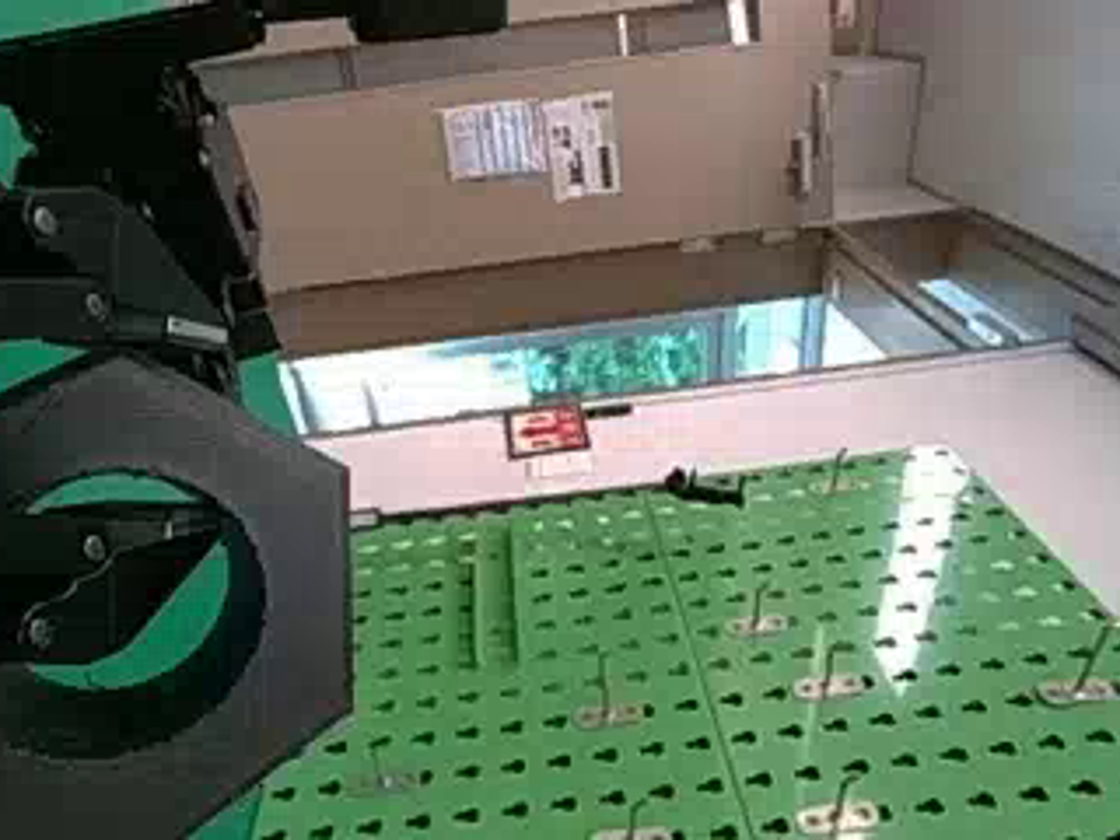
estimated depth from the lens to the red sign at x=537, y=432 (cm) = 162.3
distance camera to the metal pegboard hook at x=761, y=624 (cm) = 93.0
